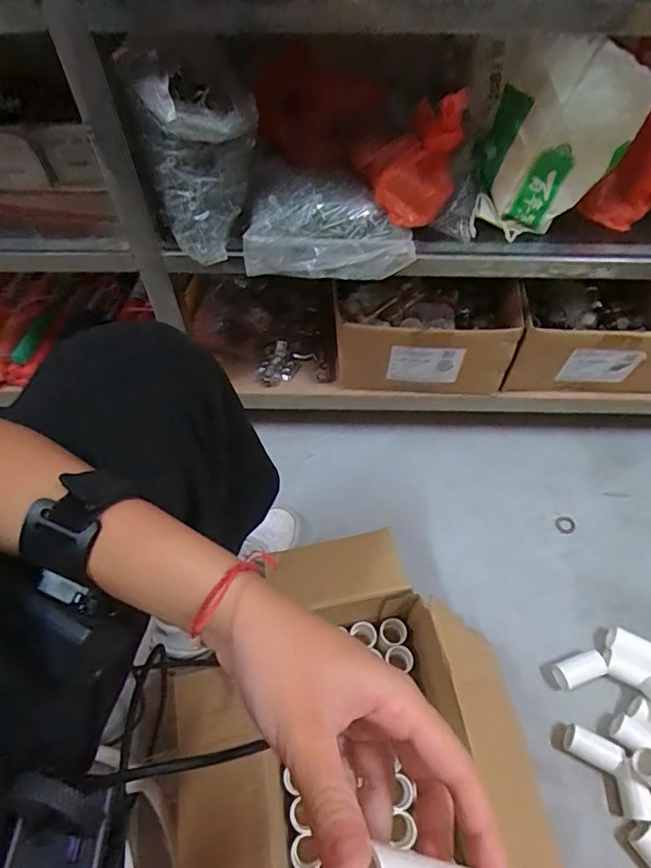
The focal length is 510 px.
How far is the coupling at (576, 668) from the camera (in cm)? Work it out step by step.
Edge pixels: (554, 680), (605, 659)
Real size ≈ 6.6 cm
Apparent size = √((605 − 554)² + (680 − 659)²) = 55 px
Depth = focal length × real size / apparent size = 510 × 6.6 / 55 = 61.2 cm
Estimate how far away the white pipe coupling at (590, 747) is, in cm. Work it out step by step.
Edge pixels: (564, 734), (622, 764)
Real size ≈ 7.2 cm
Apparent size = √((622 − 564)² + (764 − 734)²) = 65 px
Depth = focal length × real size / apparent size = 510 × 7.2 / 65 = 56.5 cm
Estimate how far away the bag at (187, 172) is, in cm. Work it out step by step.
Edge pixels: (186, 64), (224, 261)
Real size ≈ 17.9 cm
Apparent size = √((224 − 186)² + (261 − 64)²) = 201 px
Depth = focal length × real size / apparent size = 510 × 17.9 / 201 = 45.4 cm
